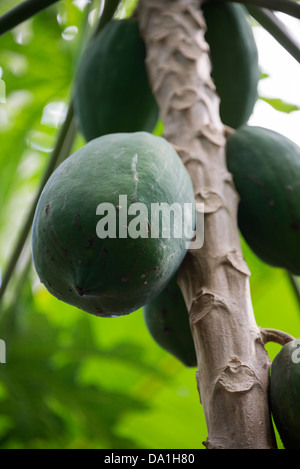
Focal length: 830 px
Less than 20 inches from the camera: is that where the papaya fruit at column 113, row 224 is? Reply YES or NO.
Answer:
NO
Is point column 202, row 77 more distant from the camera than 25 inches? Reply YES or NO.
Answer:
YES
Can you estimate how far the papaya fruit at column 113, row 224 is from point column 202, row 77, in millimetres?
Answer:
Around 300 millimetres.
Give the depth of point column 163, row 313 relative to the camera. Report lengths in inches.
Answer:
It's roughly 33.7 inches from the lens.
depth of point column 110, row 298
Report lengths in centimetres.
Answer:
69.0 centimetres.
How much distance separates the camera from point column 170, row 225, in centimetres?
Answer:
The depth is 69.7 centimetres.
